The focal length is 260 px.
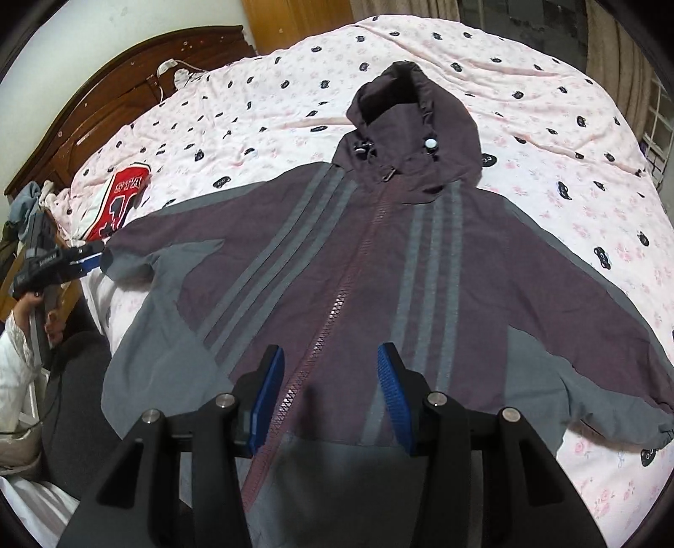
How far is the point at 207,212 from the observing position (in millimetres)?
303

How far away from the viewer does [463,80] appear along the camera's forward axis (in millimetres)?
449

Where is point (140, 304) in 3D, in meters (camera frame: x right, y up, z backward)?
(-0.231, -0.025, -0.254)

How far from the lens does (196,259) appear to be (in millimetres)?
229

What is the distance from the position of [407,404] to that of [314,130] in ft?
1.58

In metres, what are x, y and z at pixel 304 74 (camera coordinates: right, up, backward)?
(-0.076, 0.628, -0.591)

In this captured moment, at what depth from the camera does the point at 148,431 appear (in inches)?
2.14

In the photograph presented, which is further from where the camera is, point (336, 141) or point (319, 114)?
point (319, 114)

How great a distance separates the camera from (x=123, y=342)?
203 mm

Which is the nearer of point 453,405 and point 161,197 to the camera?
point 453,405

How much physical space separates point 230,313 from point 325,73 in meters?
0.74

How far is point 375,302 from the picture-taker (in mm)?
192

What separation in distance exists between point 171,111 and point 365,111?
99.5 cm

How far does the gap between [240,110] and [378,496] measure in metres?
0.95

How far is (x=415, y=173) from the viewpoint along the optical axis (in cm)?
24.9

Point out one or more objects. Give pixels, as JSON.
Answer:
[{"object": "dark wooden headboard", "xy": [118, 101]}]

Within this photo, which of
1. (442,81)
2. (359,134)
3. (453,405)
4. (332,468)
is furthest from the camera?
(442,81)

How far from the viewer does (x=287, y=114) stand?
21.12 inches
